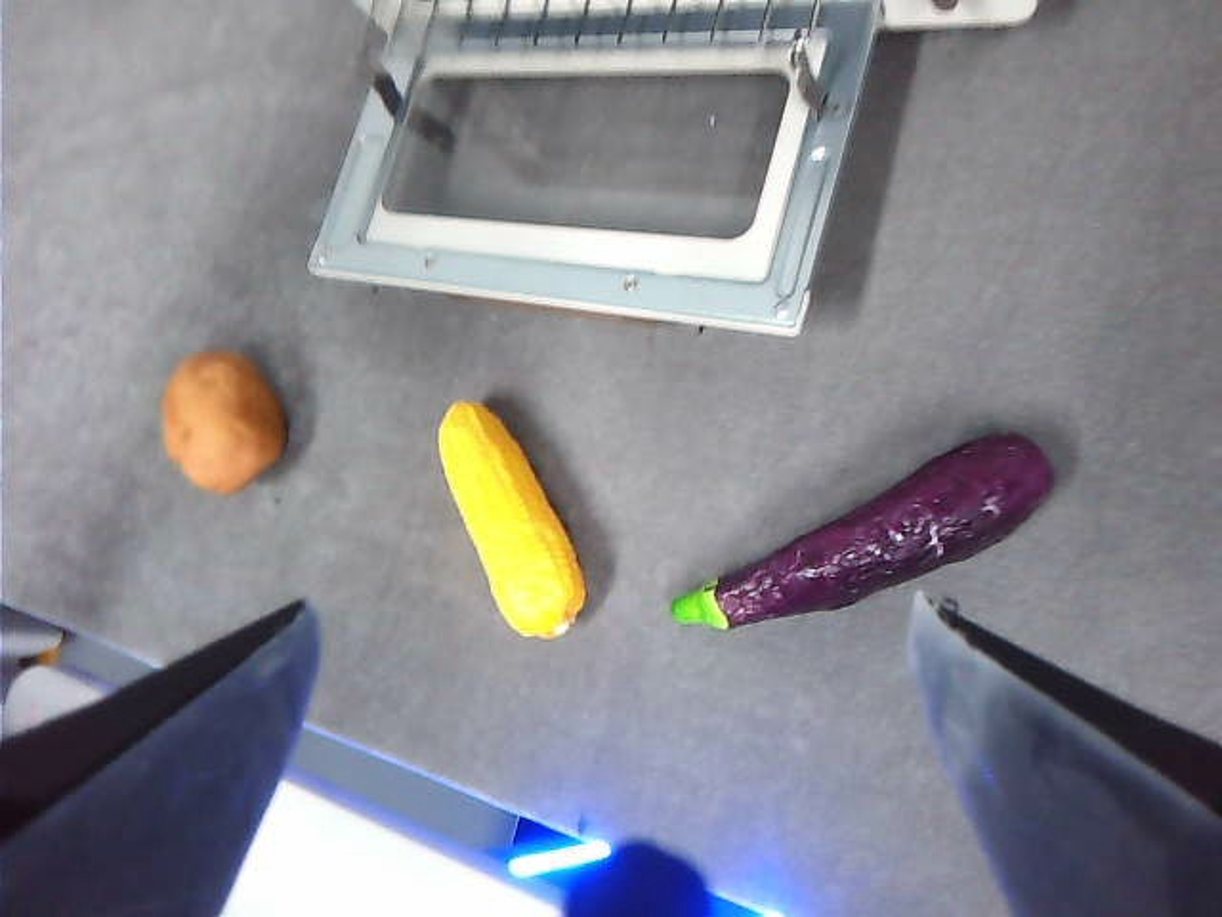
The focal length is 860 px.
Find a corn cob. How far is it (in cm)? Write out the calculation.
Pixel: (510, 518)
Opposite edges: (464, 401), (559, 635)
Span in pixels = sqrt((559 - 464)**2 + (635 - 401)**2) = 253 px
Real span ~ 13.3 cm
Depth = focal length * real span / span in pixels = 860 * 13.3 / 253 = 45.2 cm
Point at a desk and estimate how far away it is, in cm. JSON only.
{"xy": [1070, 289], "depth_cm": 37.5}
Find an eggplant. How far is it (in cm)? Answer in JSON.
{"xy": [888, 532], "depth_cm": 35.7}
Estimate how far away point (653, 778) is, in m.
0.402
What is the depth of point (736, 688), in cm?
39.6
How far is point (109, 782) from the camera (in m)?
0.079
